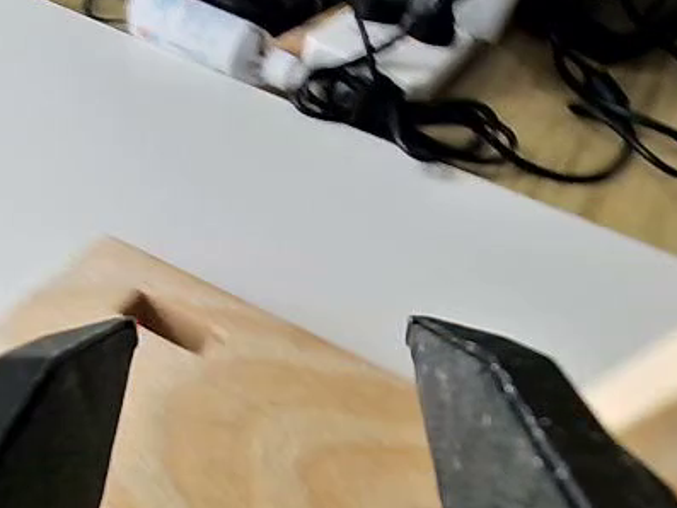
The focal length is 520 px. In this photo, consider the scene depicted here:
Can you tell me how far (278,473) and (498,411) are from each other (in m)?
0.11

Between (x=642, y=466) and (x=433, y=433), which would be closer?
(x=642, y=466)

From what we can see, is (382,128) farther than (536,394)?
Yes

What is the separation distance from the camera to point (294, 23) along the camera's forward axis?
16.83 inches

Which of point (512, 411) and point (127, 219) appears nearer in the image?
point (512, 411)

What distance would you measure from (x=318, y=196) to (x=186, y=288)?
11.4 centimetres

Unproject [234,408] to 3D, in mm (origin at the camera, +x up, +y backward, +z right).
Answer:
(-52, -168, -35)

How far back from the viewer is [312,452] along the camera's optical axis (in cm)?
16.3

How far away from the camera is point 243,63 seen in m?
0.35

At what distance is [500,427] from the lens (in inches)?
2.69

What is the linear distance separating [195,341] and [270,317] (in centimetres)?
3.0

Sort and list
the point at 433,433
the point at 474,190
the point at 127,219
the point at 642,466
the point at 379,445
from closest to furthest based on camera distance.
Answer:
the point at 642,466 → the point at 433,433 → the point at 379,445 → the point at 127,219 → the point at 474,190

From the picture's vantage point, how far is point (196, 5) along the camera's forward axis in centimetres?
35.9

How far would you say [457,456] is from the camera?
80 millimetres

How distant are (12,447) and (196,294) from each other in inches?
5.70

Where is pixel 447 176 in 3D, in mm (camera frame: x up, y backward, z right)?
(45, -324, 64)

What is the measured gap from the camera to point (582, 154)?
0.38 m

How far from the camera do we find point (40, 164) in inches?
10.51

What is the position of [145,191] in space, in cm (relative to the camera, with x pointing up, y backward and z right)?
(3.3, -26.8, -10.2)

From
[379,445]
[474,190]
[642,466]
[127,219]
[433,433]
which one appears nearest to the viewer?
[642,466]

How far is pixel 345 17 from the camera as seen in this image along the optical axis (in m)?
0.41

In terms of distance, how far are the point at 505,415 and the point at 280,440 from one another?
11.2 centimetres

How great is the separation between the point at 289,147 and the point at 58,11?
0.22m
